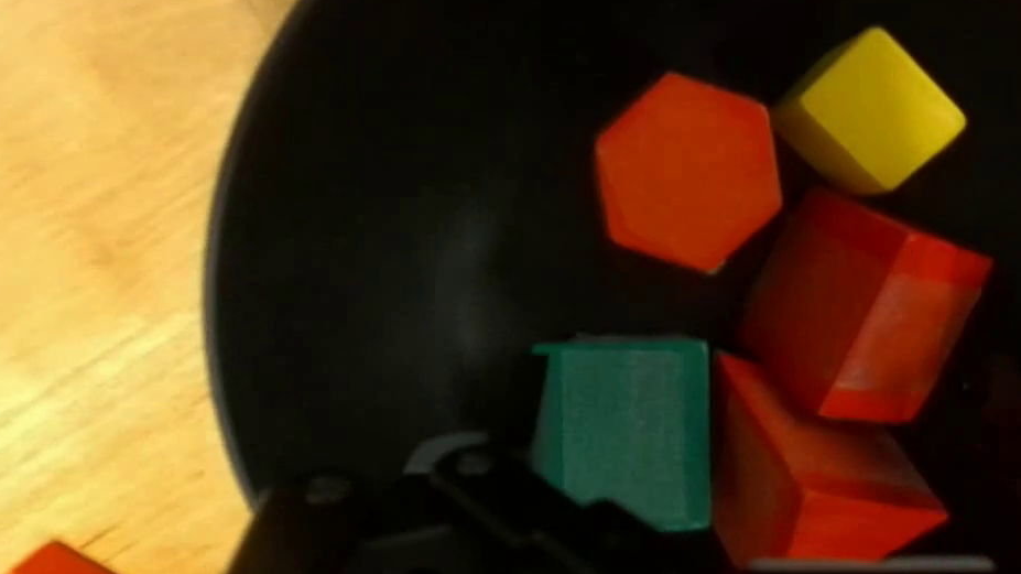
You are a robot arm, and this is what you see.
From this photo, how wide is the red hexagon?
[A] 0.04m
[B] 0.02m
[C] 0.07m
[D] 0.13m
[A]
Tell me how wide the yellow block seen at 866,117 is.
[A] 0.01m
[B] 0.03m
[B]
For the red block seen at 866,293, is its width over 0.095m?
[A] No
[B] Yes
[A]
